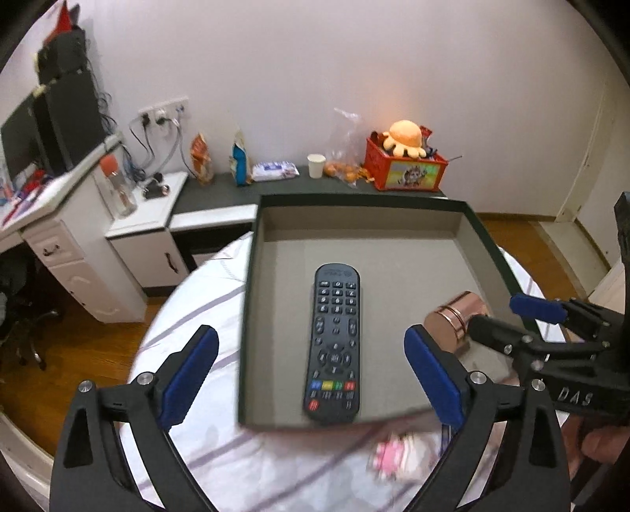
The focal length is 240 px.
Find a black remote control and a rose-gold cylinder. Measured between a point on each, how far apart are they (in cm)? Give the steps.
Black remote control: at (331, 395), depth ≈ 16.8 cm
Rose-gold cylinder: at (447, 322), depth ≈ 18.0 cm
Offset across the image ≈ 11.4 cm
Depth offset = 18.0 - 16.8 = 1.2 cm
Total distance = √(offset across the image² + depth offset²) = √(11.4² + 1.2²) = 11.5 cm
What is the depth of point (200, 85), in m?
0.712
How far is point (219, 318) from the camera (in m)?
0.226
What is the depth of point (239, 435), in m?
0.153
